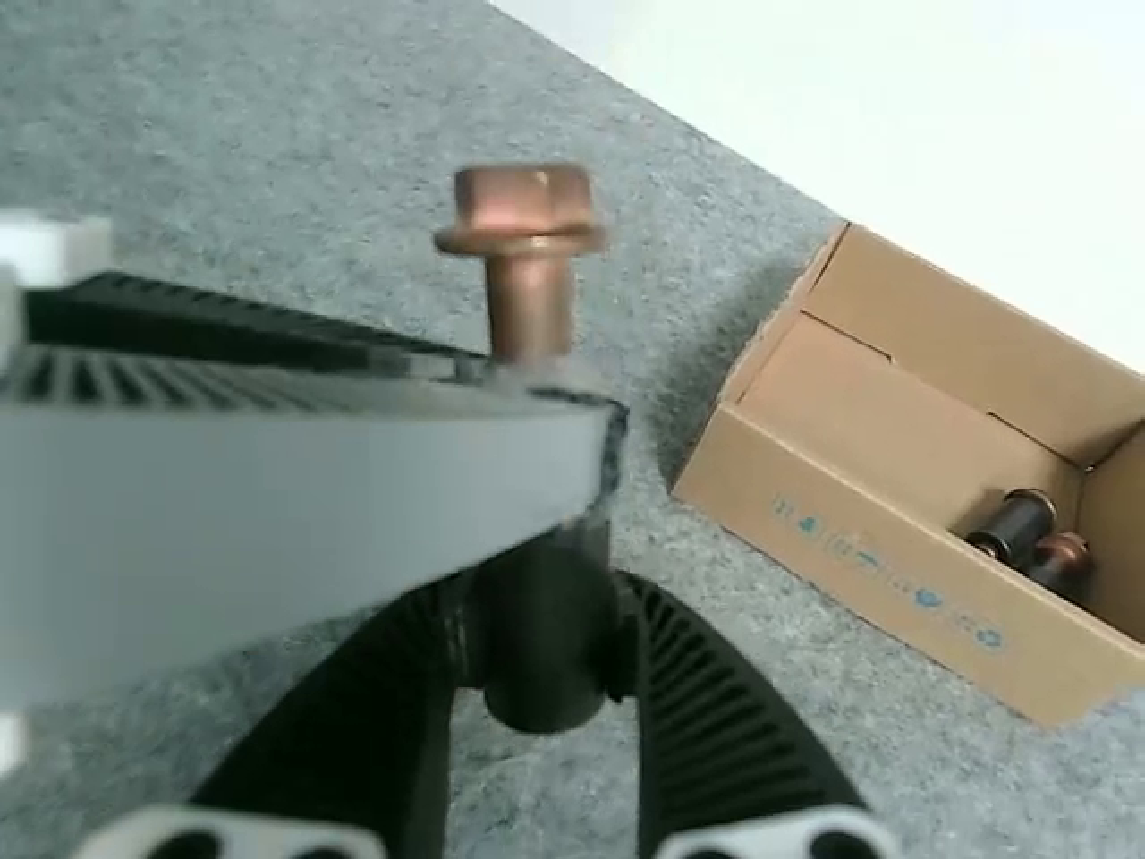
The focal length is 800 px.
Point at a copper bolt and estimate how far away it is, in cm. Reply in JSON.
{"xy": [523, 215], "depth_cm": 9.7}
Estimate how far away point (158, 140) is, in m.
0.360
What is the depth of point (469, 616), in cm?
11.1
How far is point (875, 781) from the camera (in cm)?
24.1
